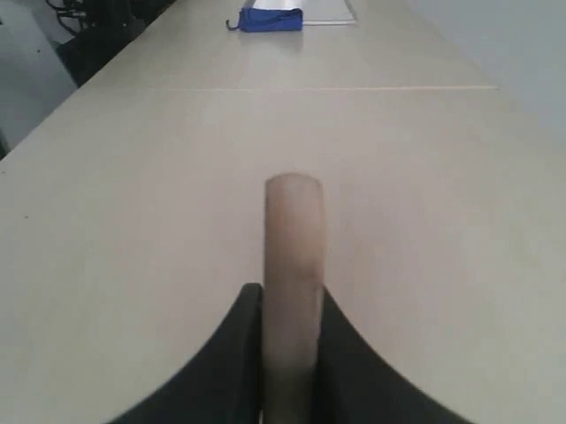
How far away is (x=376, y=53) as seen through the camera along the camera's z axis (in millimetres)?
879

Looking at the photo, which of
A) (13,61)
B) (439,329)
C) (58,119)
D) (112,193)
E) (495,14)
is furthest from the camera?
(13,61)

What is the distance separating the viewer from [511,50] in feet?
2.16

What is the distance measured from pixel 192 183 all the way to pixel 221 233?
0.10 m

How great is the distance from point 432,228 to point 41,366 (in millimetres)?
342

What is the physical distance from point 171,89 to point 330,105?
10.72 inches

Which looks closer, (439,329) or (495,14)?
(439,329)

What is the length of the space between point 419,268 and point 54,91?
1.20 meters

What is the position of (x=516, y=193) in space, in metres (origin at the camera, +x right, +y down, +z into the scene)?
(0.247, -0.001, 0.462)

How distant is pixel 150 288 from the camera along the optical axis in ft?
1.19

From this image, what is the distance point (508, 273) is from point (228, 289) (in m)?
0.23

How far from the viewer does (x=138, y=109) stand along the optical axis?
0.67 m

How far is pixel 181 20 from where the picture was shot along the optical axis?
114.8 cm

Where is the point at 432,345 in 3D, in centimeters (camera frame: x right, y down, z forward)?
(10.7, 10.7, 31.1)

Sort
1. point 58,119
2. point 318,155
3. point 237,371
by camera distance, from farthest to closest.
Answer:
point 58,119 > point 318,155 > point 237,371

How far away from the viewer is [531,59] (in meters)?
0.60

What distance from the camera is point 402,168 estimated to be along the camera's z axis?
1.677 feet

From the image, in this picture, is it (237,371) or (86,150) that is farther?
(86,150)

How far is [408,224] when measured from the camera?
0.42 metres

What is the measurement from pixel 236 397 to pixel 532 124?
643mm

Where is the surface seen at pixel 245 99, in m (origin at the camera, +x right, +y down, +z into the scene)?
(-0.058, -0.153, 0.697)

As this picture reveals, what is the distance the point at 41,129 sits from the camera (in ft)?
2.02
